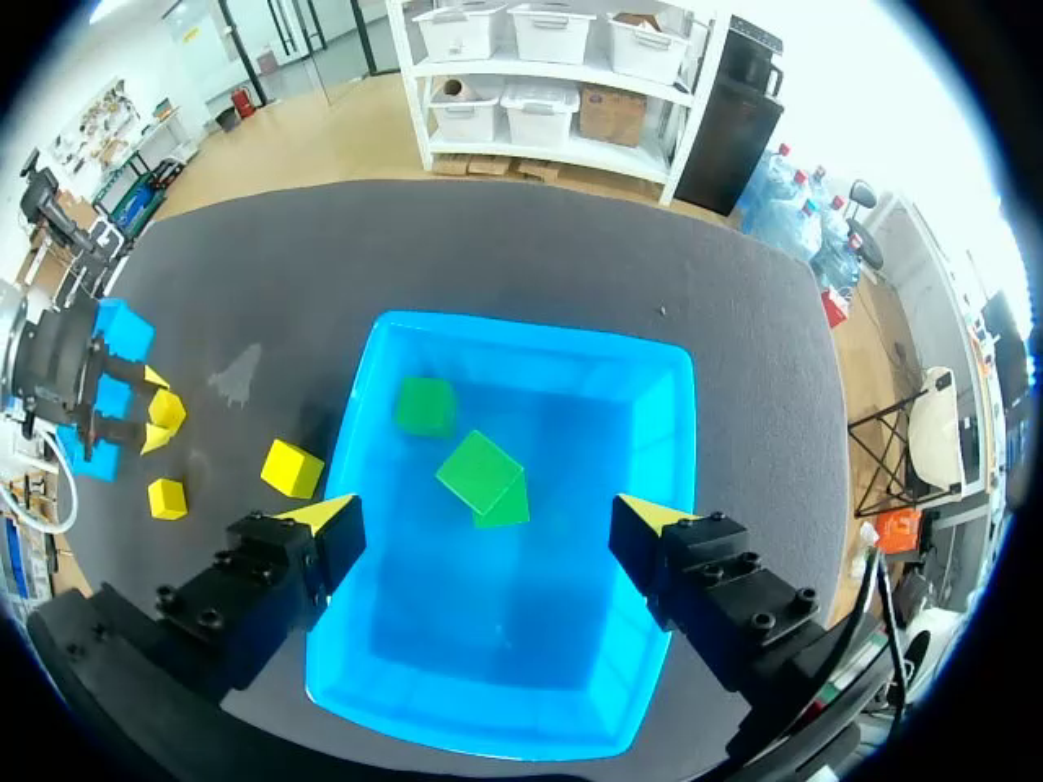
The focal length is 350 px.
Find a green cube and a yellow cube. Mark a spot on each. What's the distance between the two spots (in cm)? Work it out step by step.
Green cube: pixel (479, 473), depth: about 14.9 cm
Yellow cube: pixel (290, 471), depth: about 18.8 cm
Difference in the image plane: about 12.8 cm
Depth difference = 18.8 - 14.9 = 3.9 cm
Distance = sqrt(difference in the image plane^2 + depth difference^2) = sqrt(12.8^2 + 3.9^2) = 13.4 cm
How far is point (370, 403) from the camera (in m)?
0.168
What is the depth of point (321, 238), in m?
0.301
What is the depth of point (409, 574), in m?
0.187
